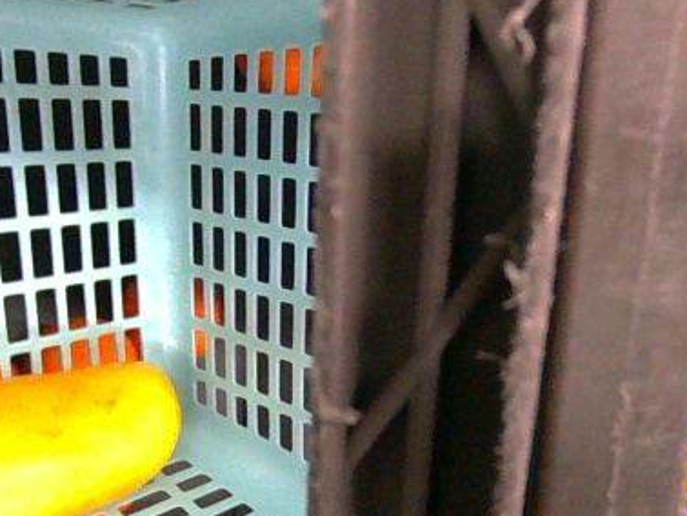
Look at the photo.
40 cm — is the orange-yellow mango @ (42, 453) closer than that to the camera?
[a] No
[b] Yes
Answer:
[b] Yes
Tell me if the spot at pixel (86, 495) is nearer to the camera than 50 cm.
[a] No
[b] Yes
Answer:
[b] Yes
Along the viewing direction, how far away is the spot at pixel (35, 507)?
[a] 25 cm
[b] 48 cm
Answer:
[a] 25 cm
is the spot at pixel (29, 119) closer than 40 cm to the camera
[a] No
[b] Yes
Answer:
[b] Yes
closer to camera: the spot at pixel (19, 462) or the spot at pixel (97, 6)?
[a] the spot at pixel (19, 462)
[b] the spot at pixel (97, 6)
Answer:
[a] the spot at pixel (19, 462)
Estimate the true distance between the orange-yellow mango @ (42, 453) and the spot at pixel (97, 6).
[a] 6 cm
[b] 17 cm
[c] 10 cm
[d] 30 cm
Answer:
[b] 17 cm
